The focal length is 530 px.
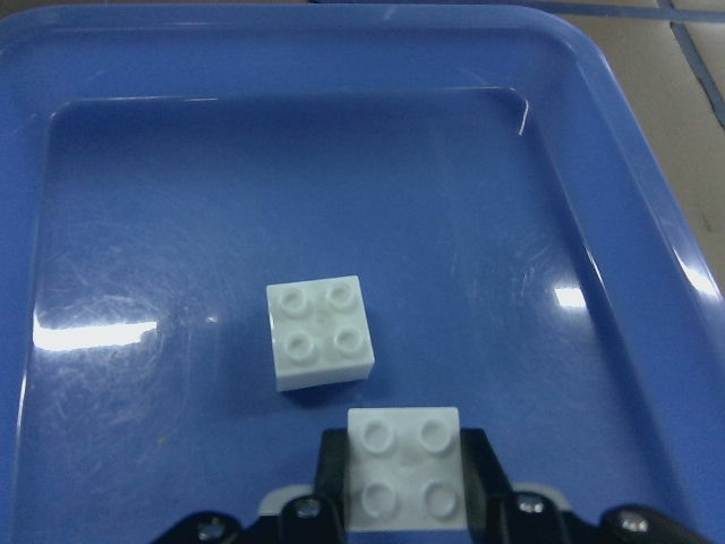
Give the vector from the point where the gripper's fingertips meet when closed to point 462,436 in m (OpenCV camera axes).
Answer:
(0.016, -0.012, -0.013)

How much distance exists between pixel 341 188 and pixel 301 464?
0.112 meters

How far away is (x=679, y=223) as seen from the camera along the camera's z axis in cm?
20.2

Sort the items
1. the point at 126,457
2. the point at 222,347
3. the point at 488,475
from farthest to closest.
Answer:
1. the point at 222,347
2. the point at 126,457
3. the point at 488,475

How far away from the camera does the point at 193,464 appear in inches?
6.65

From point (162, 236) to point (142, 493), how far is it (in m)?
0.092

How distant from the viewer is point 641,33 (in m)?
0.301

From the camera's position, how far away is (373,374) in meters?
0.190

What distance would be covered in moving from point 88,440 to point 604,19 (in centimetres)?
33.0

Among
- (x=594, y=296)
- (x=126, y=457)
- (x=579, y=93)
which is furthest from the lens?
(x=579, y=93)

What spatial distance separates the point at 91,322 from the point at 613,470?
19.1cm

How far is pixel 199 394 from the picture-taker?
0.587 feet

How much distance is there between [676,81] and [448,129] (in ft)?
0.466

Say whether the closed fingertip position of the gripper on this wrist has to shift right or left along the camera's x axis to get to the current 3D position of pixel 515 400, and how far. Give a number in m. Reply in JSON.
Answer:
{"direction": "right", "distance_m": 0.043}

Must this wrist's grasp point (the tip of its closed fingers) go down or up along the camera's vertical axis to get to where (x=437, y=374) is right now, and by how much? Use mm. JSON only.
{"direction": "up", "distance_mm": 20}

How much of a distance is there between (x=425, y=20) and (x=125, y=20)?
0.125 m

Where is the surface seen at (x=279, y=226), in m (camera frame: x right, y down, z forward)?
(-0.035, -0.019, 0.212)

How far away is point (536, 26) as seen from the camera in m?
0.242

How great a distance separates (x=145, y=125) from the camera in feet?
0.739

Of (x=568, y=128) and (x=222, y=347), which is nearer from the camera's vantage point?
(x=222, y=347)

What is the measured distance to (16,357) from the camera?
6.83 inches

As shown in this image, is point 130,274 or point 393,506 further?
point 130,274

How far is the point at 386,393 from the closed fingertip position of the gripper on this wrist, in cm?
3.1

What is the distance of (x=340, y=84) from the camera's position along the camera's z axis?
24.4 centimetres

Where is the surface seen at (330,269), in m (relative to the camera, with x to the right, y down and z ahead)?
(-0.014, -0.001, 0.207)

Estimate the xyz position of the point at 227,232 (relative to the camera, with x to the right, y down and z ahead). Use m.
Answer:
(-0.054, -0.015, 0.208)

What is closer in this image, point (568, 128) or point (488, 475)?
point (488, 475)
